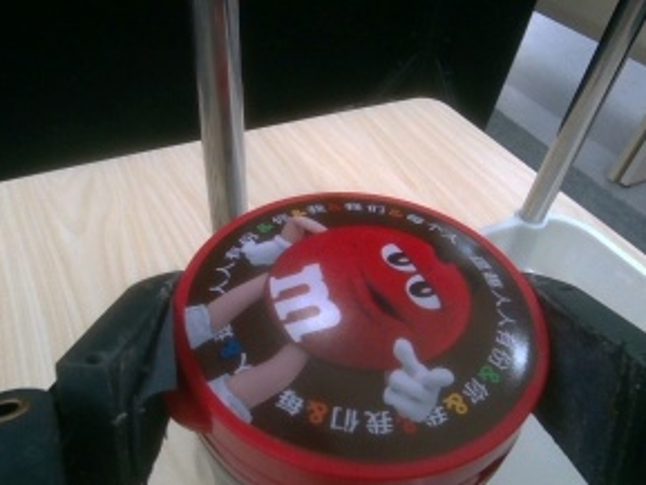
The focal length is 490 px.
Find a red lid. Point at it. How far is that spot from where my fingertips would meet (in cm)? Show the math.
Where the fingertips would meet: pixel (342, 296), depth ~ 11.2 cm
Red lid: pixel (361, 340), depth ~ 7.8 cm
Ahead = object depth - fingertip depth = 7.8 - 11.2 = -3.4 cm
Right of the fingertips ~ 0.0 cm
Down from the fingertips ~ 0.5 cm
Total distance = sqrt(ahead**2 + right**2 + down**2) = sqrt((-3.4)**2 + 0.0**2 + 0.5**2) = 3.4 cm
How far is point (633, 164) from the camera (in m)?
1.48
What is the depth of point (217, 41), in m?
0.12
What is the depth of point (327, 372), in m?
0.07
